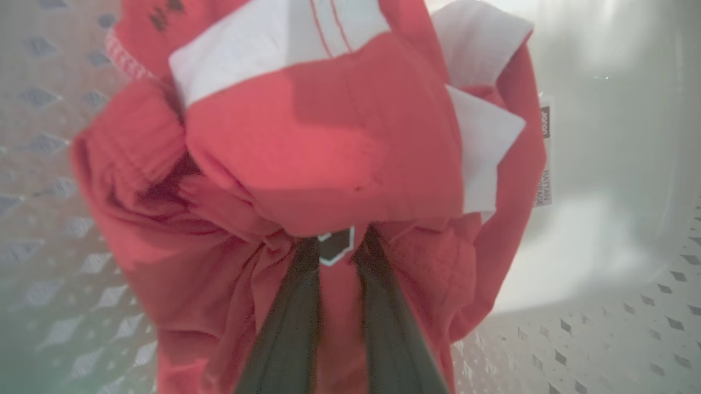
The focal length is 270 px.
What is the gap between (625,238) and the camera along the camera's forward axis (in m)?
0.151

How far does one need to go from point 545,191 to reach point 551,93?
0.178 ft

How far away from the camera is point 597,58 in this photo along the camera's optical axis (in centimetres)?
12.9

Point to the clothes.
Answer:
[323, 153]

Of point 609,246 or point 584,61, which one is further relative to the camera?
point 609,246

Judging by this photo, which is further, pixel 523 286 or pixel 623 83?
pixel 523 286

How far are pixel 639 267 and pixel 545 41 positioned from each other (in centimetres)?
14.0

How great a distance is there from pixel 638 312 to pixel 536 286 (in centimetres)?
5.2

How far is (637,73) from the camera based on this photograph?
12.3 cm

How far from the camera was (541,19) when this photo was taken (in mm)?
121

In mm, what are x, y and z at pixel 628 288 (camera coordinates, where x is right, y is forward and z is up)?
(166, 151, -58)

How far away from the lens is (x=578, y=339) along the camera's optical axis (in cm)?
15.3

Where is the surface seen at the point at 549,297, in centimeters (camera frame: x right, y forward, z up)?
(13.1, 17.3, -7.1)

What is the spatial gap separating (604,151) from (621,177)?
0.058 feet

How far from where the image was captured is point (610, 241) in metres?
0.156

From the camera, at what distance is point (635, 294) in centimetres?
14.8

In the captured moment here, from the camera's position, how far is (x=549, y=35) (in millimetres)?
127

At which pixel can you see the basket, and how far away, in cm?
[602,340], 14.6 cm
